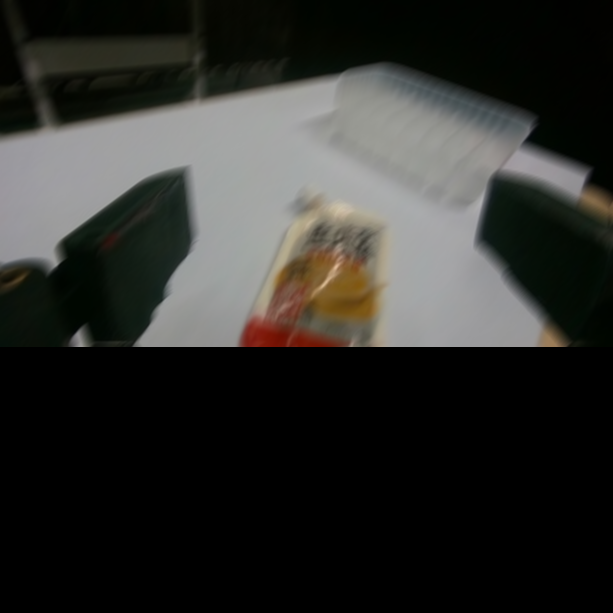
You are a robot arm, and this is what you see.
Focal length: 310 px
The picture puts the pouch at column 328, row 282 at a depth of 23.6 cm.
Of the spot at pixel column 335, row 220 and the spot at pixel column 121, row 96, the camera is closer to the spot at pixel column 335, row 220.
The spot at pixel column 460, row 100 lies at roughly 45.7 cm from the camera.
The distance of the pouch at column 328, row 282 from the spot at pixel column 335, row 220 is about 7.6 cm.
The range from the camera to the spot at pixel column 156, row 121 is 43.1 cm.
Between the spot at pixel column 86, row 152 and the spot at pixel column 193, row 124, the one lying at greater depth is the spot at pixel column 193, row 124.
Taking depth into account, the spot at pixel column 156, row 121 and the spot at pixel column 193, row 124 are 4.8 cm apart.
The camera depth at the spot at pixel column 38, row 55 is 135.1 cm.
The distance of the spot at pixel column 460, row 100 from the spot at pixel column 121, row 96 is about 202.8 cm.
